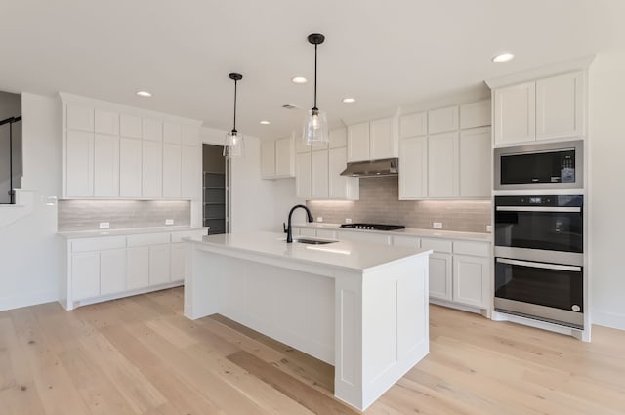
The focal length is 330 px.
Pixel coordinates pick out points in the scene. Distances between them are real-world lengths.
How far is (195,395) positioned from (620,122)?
175 inches

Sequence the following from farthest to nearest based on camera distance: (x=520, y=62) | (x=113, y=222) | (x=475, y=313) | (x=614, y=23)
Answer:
(x=113, y=222), (x=475, y=313), (x=520, y=62), (x=614, y=23)

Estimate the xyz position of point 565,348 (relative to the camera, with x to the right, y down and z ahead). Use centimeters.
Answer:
(221, 123, 288)

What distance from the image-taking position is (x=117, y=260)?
4227 mm

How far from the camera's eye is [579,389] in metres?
2.25

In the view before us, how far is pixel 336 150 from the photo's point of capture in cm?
539

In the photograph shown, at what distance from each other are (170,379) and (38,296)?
2863 millimetres

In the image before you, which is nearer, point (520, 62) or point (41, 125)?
point (520, 62)

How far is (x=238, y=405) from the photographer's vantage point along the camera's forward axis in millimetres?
2088

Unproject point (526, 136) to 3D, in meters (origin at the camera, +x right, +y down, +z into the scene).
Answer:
(2.13, -0.71, 3.27)

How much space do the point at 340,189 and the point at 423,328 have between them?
2991 mm

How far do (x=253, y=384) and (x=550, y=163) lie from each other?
328 centimetres

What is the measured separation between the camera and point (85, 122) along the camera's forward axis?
4117 mm

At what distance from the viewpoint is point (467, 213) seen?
4.28 m

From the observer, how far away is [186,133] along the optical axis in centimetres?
511

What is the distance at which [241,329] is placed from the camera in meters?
3.27

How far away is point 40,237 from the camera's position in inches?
160

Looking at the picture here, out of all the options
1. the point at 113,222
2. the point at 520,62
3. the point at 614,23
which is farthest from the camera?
the point at 113,222

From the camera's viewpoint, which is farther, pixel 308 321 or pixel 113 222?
pixel 113 222

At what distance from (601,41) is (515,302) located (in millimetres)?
2437

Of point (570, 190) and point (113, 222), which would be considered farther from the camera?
point (113, 222)

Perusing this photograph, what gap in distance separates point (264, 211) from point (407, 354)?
4633 mm

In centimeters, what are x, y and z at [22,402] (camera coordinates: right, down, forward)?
(-185, 125, 211)
